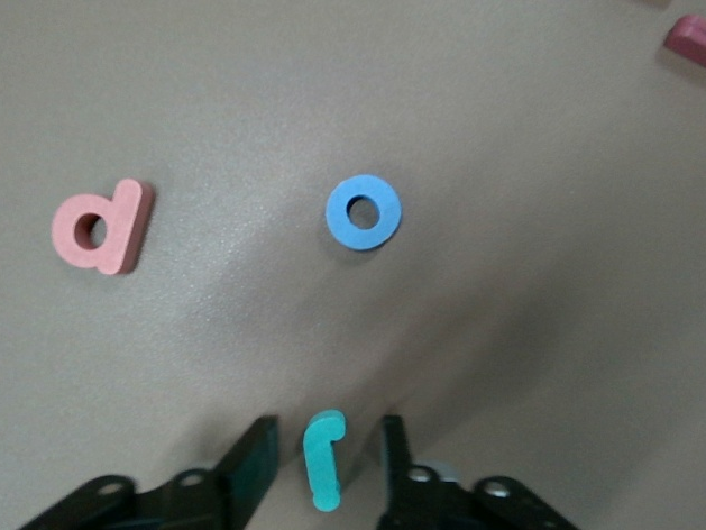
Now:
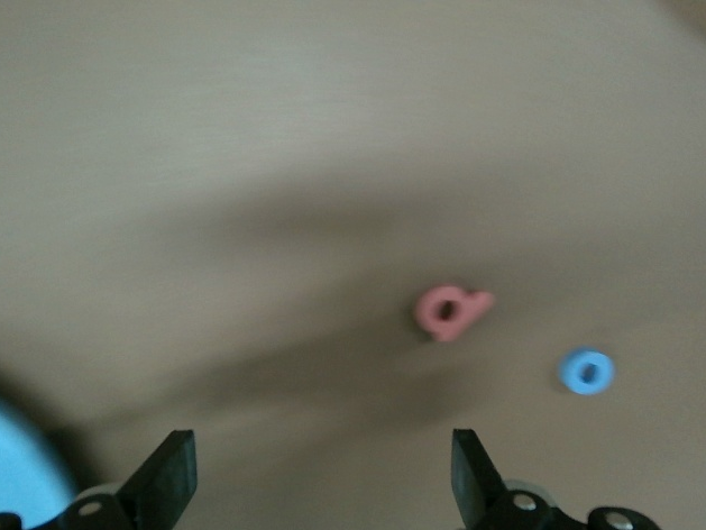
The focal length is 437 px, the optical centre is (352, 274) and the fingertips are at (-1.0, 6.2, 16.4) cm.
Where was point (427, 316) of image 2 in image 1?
[68, 249]
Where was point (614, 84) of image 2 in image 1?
out of view
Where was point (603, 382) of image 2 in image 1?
[388, 217]
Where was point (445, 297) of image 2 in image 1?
[74, 214]
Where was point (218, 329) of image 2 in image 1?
out of view
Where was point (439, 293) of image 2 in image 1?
[64, 214]
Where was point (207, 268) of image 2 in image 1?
out of view
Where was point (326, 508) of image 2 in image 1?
out of view
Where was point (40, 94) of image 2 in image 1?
out of view
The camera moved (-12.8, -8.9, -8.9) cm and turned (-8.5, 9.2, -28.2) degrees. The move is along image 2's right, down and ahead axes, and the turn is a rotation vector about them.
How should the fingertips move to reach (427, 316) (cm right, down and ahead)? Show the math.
Same point in image 1: (68, 249)
Lens distortion: small
Corrected for the turn = (68, 249) rotated by (8.5, -9.2, 28.2) degrees = (15, 3)
Shift in x = 15 − 427 = -412 px
Pixels from centre = 15 − 352 = -337 px
Depth = (focal length × move right − pixels from centre × move ahead) ÷ shift = (437 × (-12.8) − (-337) × (-8.9)) ÷ (-412) = (-5593.6 − 2999.3) ÷ (-412) = -8592.9 ÷ (-412) = 20.9 cm
Right of the camera = (x − centre x) × depth ÷ focal length = (427 − 352) × 20.9 ÷ 437 = 3.6 cm
Down from the camera = (y − centre y) × depth ÷ focal length = (316 − 274) × 20.9 ÷ 437 = 2.0 cm
From the fingertips = (right, down, depth) − fingertips = (3.6, 2.0, 20.9) − (-1.0, 6.2, 16.4) = (4.6, -4.2, 4.5) cm
If I closed now, would that point be between the fingertips? no
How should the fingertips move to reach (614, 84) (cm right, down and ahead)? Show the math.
Same point in image 1: out of view, so can't triangulate
Estimated depth ≈ 20.2 cm
Right of the camera ≈ 12.3 cm
Down from the camera ≈ -8.9 cm
From the fingertips = (right, down, depth) − fingertips = (12.3, -8.9, 20.2) − (-1.0, 6.2, 16.4) = (13.3, -15.1, 3.8) cm
If I closed now, would that point be between the fingertips? no
